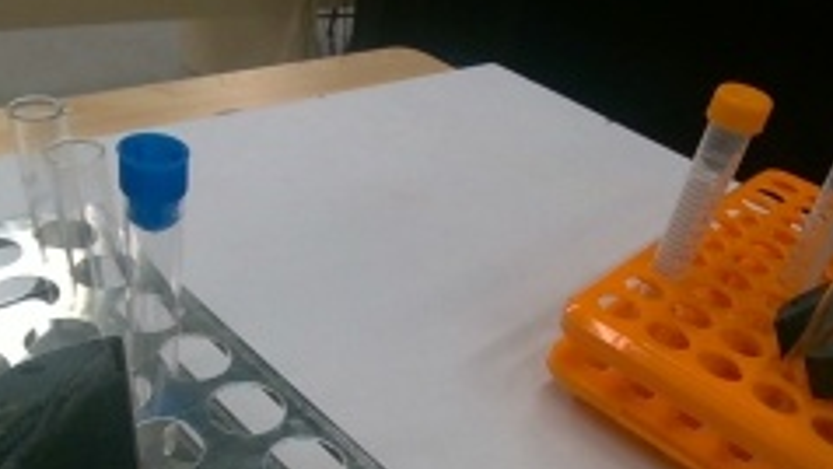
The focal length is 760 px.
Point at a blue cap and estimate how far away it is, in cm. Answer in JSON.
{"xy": [155, 152], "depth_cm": 17.7}
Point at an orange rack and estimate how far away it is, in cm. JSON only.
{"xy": [663, 358], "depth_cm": 28.2}
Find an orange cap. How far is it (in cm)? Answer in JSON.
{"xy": [743, 103], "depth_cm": 27.6}
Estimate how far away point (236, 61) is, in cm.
197.7
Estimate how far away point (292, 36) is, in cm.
184.5
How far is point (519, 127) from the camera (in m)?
0.560
